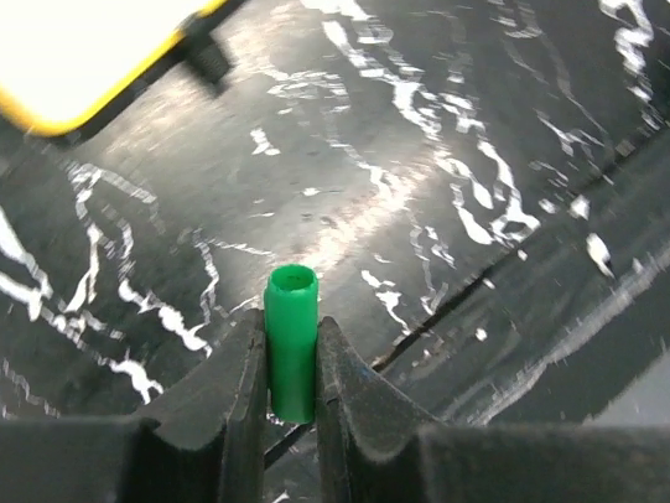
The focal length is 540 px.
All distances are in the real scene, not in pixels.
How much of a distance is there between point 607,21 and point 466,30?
9.1cm

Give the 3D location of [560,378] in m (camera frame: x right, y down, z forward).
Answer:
(0.137, 0.078, 0.334)

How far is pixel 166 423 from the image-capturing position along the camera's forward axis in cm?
7.5

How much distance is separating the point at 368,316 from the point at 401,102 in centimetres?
11.8

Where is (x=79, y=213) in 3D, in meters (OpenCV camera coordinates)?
(-0.124, -0.018, 0.253)

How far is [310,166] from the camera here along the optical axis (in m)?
0.282

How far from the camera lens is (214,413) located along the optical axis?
8.0 cm

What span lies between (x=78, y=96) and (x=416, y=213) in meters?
0.179

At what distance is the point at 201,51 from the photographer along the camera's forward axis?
9.38 inches

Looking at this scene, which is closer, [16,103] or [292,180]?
[16,103]

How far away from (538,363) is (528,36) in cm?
19.0

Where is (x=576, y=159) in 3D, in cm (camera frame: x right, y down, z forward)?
(14.2, -5.4, 32.4)

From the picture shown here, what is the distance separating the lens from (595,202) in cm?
33.2

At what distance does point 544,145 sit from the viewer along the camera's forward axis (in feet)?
1.042

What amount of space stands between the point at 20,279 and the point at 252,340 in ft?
0.606

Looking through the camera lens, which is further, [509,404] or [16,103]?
[509,404]

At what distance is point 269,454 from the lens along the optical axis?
0.954 feet

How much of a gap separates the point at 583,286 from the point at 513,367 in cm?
6.6

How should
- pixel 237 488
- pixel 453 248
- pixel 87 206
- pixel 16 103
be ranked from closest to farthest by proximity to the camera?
pixel 237 488 < pixel 16 103 < pixel 87 206 < pixel 453 248

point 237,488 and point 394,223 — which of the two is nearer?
point 237,488

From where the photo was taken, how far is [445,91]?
29.8 cm

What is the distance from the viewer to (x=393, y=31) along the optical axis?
0.287 metres

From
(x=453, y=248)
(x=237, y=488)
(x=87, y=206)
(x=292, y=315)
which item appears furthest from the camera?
(x=453, y=248)
